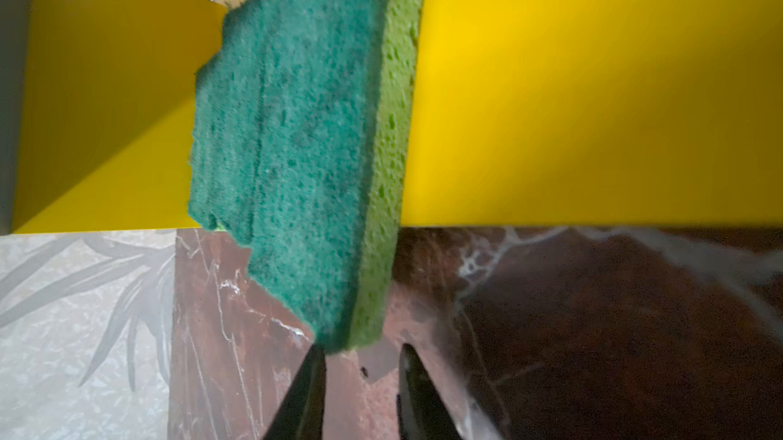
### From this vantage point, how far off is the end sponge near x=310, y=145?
10.4 centimeters

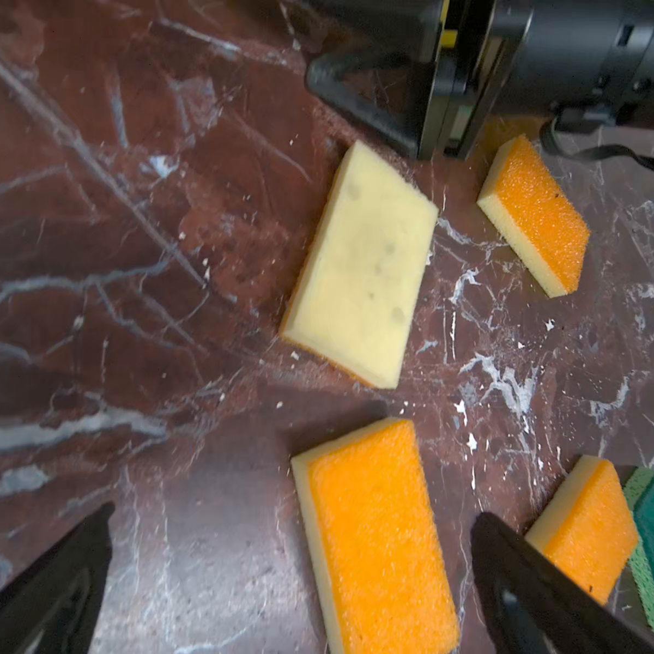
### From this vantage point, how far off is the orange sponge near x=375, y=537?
18.5 centimeters

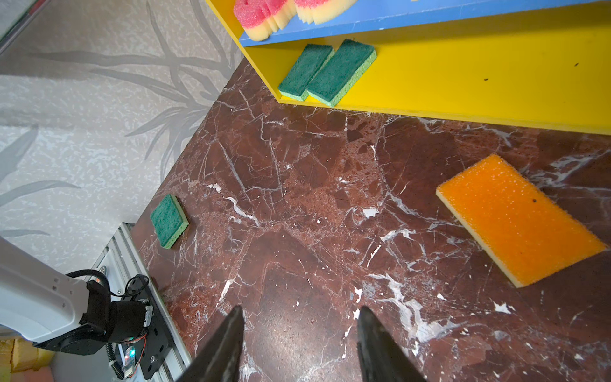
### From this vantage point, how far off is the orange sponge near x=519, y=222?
21.4 centimeters

